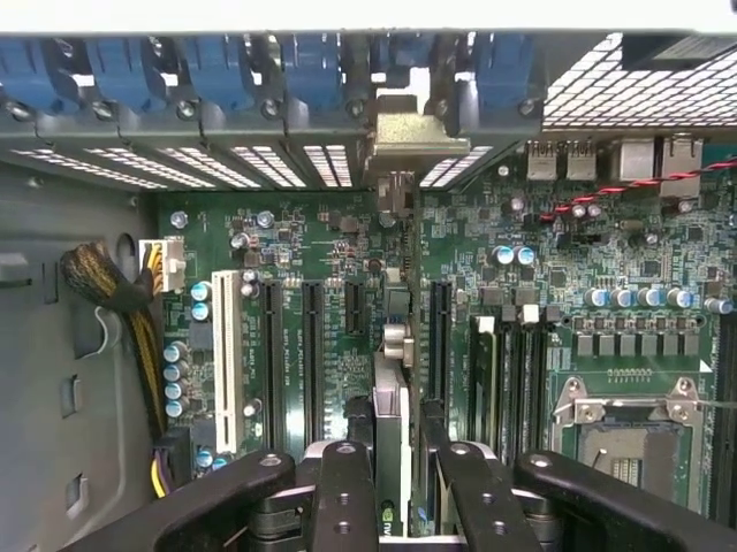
What's the range from the camera to the motherboard at x=323, y=254? 21.9 centimeters
Quick one: depth of the surface at x=678, y=381? 22.2 centimeters
What is the depth value of the surface at x=189, y=123? 10.9 centimeters
Looking at this photo, is the surface at x=251, y=313 farther from the camera than the surface at x=226, y=137? (yes/no) yes
Give the depth of the surface at x=268, y=365 relative to the camera. 21.8 centimeters
distance from the motherboard at x=323, y=254 to the surface at x=268, y=365? 5.9 centimeters
Distance from camera: which is greater, the surface at x=22, y=228 or the surface at x=714, y=242? the surface at x=714, y=242
